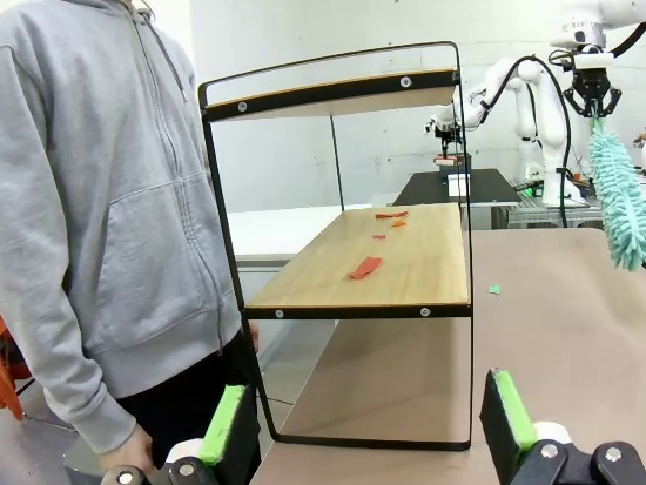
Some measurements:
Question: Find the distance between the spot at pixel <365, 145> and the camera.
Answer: 356.8 centimeters

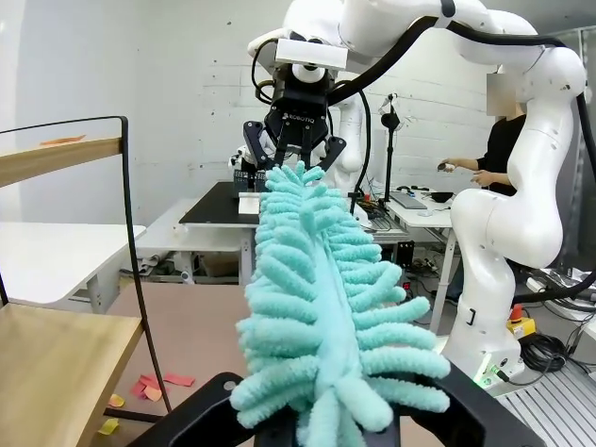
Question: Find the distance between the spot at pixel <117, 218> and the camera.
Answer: 253.2 centimeters

